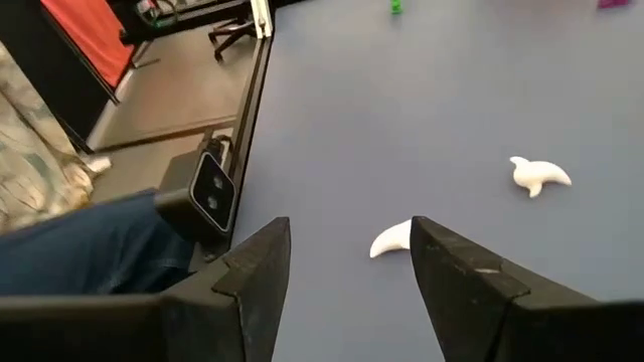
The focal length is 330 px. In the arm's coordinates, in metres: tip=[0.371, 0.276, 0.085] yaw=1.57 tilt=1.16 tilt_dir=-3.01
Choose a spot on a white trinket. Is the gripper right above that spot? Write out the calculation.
White trinket: pixel (391, 238)
Where the gripper would land: (388, 330)
Error right in the image: about 0.010 m
Error up in the image: about 0.047 m
Image right, in the arm's axes = (cos(yaw), sin(yaw)) = (cos(1.57), sin(1.57)) = (0.001, 1.000)
Image up, in the arm's axes = (-sin(yaw), cos(yaw)) = (-1.000, 0.001)
Move = error right * image right + error up * image up = 0.010 * (0.001, 1.000) + 0.047 * (-1.000, 0.001) = (-0.047, 0.010) m
Target = tip + move = (0.371, 0.276) + (-0.047, 0.010) = (0.324, 0.286) m
Distance to move = sqrt((-0.047)^2 + 0.010^2) = 0.048 m
Lined up (within 0.02 m)? 0.048 >= 0.02, so no
